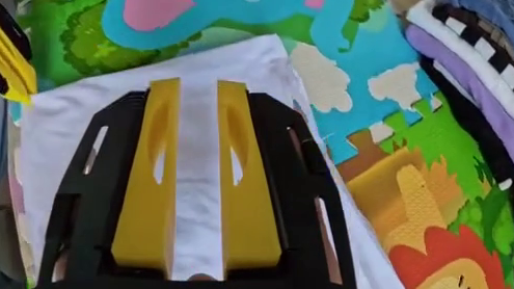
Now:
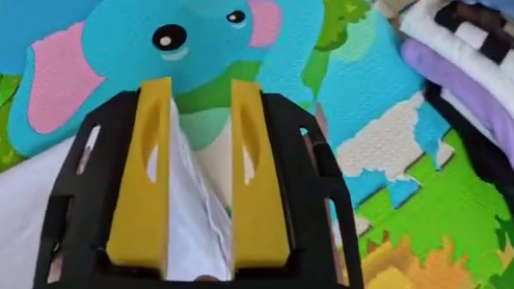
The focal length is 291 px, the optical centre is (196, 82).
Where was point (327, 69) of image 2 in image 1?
[357, 32]
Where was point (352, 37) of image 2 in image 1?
[372, 18]
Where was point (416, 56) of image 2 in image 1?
[416, 37]
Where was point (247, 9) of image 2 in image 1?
out of view
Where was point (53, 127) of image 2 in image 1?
[151, 28]
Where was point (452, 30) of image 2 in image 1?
[442, 21]
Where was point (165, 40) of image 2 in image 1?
out of view
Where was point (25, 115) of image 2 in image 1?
[120, 16]
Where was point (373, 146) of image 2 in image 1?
[389, 85]
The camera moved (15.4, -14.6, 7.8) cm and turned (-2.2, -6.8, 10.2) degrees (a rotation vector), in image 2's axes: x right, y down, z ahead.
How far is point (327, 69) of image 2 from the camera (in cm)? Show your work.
Match in image 1: (357, 32)
Lens distortion: too large to triangulate
Estimated depth ≈ 35.8 cm
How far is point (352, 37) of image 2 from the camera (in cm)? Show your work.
Match in image 1: (372, 18)
Lens distortion: too large to triangulate
Estimated depth ≈ 38.0 cm
